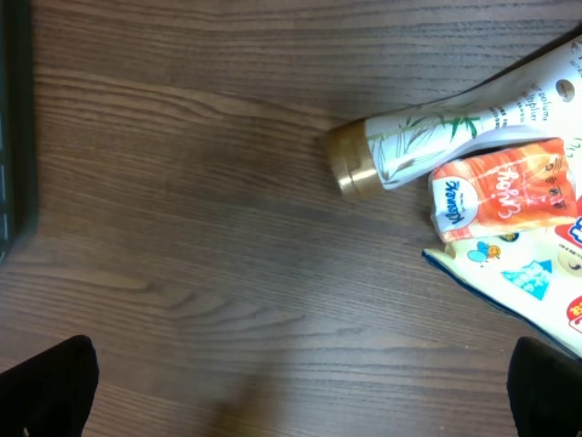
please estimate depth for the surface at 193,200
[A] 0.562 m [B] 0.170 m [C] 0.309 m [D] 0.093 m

[C] 0.309 m

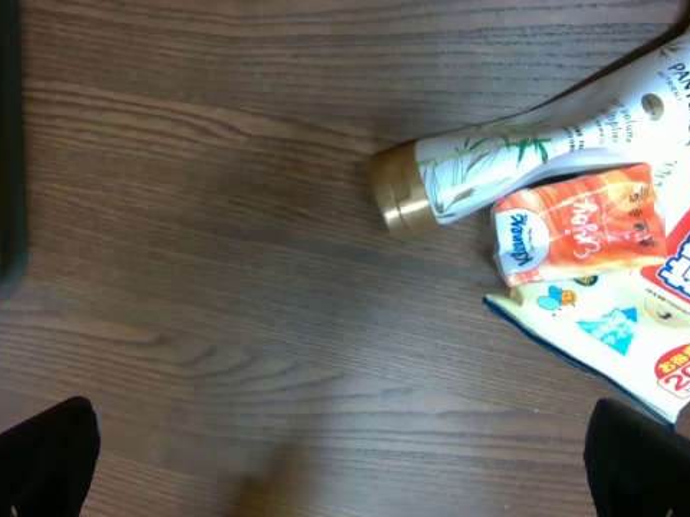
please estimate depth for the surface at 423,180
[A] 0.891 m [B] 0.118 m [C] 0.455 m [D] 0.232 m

[D] 0.232 m

